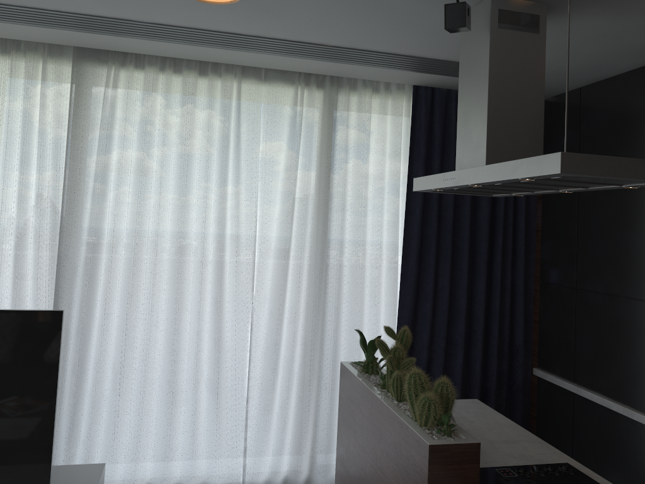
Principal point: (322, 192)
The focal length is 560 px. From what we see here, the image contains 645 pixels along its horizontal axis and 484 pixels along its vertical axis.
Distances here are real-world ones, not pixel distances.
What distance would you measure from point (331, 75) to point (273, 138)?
1.75ft

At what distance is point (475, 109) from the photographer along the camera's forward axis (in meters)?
2.23

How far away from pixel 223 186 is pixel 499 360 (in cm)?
213

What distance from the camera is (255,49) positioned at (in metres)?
2.99

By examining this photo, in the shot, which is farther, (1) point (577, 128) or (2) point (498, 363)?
(2) point (498, 363)

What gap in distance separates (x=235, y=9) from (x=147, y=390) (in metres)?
2.16

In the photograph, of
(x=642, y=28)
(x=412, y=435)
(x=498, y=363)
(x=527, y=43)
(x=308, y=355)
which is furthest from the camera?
(x=498, y=363)

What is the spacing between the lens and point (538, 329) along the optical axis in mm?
3668

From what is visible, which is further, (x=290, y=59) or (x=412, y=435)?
(x=290, y=59)

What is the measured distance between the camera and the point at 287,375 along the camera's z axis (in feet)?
11.1

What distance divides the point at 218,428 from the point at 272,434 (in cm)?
33

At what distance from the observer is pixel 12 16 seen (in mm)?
2657

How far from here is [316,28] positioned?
264cm

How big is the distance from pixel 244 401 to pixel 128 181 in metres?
1.47

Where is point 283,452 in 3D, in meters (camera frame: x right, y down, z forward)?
(-0.23, 1.56, 3.35)

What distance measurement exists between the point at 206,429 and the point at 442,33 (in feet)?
8.42

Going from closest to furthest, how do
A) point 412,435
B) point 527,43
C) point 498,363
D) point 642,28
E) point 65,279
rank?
point 412,435 < point 527,43 < point 642,28 < point 65,279 < point 498,363

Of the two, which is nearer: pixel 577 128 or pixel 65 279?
pixel 65 279

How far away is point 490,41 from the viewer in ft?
7.08

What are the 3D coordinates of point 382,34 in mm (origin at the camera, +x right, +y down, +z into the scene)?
(286, -759, 2673)

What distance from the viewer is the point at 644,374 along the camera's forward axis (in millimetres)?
2815

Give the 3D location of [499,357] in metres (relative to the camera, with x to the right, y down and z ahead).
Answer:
(1.17, 1.09, 3.68)

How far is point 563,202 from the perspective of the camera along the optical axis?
3.50m
